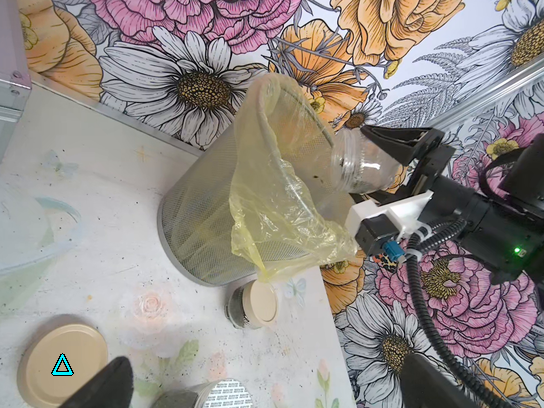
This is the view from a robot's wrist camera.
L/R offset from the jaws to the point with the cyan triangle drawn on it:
Left by 22.8 cm
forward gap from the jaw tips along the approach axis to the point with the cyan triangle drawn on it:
14.0 cm
